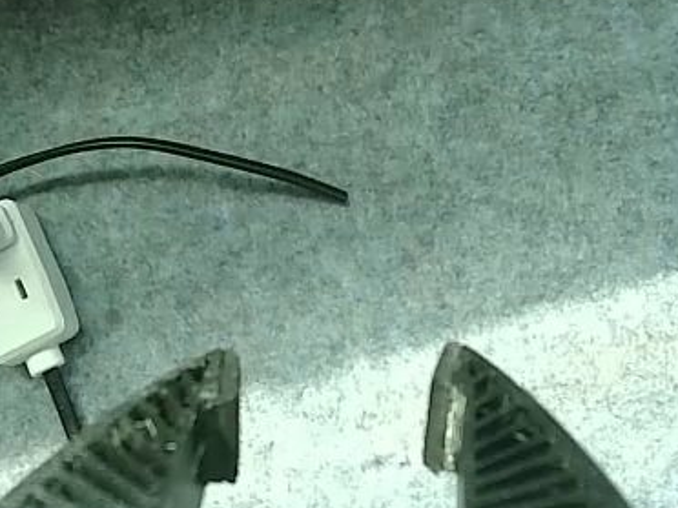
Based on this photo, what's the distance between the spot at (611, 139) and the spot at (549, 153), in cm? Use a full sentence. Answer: The distance separating the spot at (611, 139) and the spot at (549, 153) is roughly 2.2 cm.
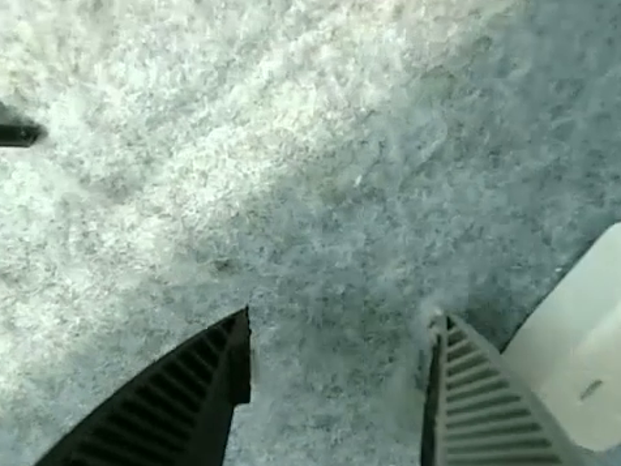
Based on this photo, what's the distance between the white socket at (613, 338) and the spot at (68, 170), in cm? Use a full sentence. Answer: The distance separating the white socket at (613, 338) and the spot at (68, 170) is roughly 11.5 cm.
